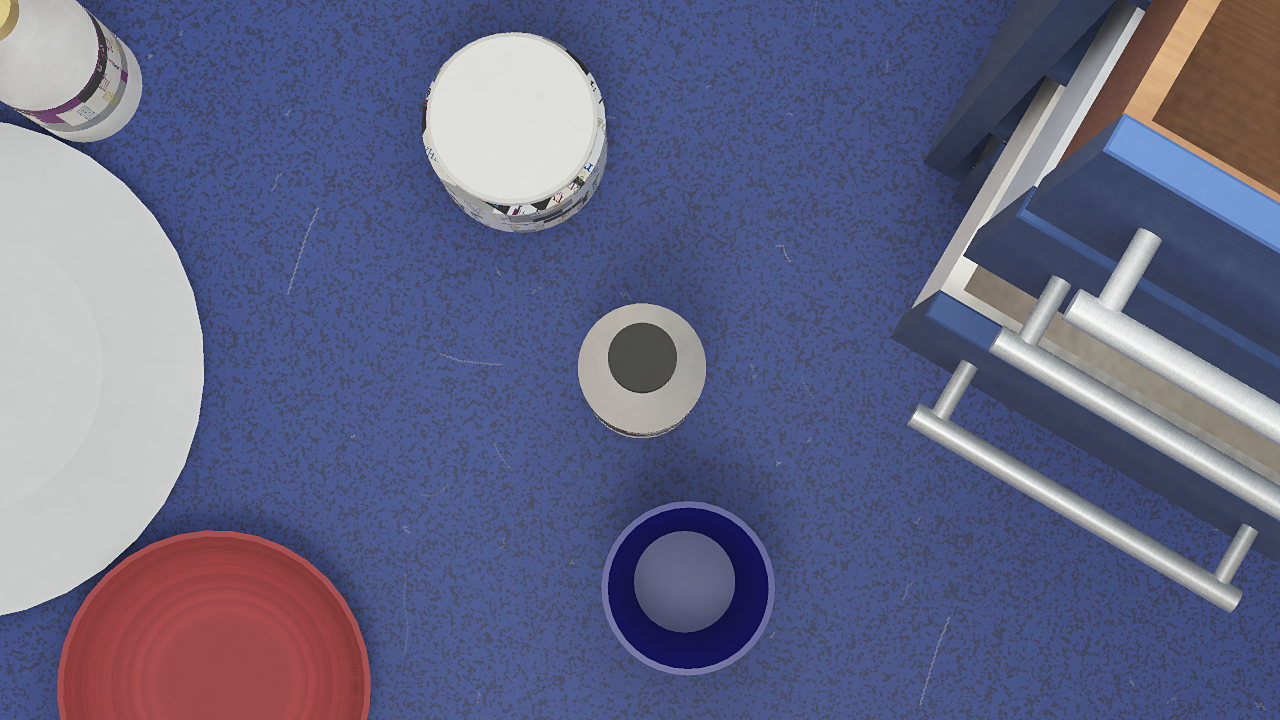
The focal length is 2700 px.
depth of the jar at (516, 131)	1.29 metres
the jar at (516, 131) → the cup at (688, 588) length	0.26 metres
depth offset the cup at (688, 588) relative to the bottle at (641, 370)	0.22 metres
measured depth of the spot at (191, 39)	1.40 metres
